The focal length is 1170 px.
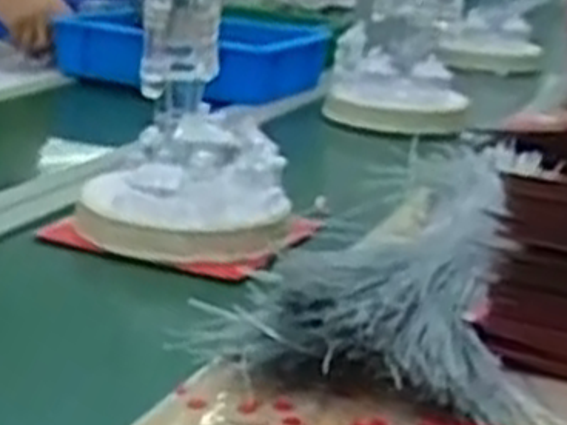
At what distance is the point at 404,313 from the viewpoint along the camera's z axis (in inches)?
31.79

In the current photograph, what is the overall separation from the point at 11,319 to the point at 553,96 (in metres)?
1.667

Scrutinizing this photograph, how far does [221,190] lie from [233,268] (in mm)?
84

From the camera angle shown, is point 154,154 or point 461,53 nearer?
point 154,154

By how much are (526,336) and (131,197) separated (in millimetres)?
406

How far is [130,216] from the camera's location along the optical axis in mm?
1094

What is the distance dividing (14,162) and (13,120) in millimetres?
82

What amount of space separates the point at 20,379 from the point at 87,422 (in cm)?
8.0

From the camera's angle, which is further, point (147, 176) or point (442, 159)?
point (442, 159)

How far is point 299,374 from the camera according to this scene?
780mm

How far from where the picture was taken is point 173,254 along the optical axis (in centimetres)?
108.3

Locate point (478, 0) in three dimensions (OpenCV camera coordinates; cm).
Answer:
(41.8, -45.8, 261.3)

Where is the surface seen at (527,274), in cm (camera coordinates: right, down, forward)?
(17.5, 4.6, 86.7)

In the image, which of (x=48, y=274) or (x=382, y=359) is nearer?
(x=382, y=359)

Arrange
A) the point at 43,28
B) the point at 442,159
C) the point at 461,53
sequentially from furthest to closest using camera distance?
the point at 461,53 → the point at 43,28 → the point at 442,159

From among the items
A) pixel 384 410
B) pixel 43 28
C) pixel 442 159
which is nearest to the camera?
pixel 384 410

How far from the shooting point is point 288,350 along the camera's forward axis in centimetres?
78.0

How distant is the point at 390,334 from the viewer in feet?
2.586

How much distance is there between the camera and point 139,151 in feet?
3.613

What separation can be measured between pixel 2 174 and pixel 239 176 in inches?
33.33

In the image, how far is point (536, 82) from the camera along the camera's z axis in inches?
97.06

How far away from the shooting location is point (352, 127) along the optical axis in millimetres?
1798

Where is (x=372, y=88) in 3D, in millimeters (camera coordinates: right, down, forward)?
(133, -189, 1815)
